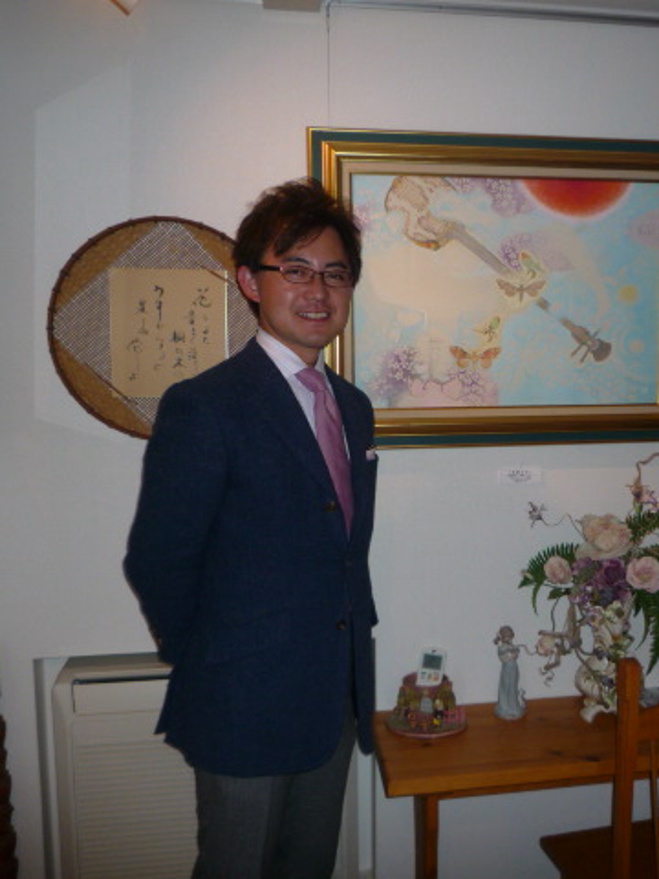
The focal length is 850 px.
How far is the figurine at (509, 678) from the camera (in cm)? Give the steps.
Endpoints: (508, 625), (511, 720)
Actual span ≈ 22.1 cm
Span in the image = √((511 - 508)² + (720 - 625)²) = 95 px
Depth = focal length · actual span / span in the image = 850 · 22.1 / 95 = 197.7 cm
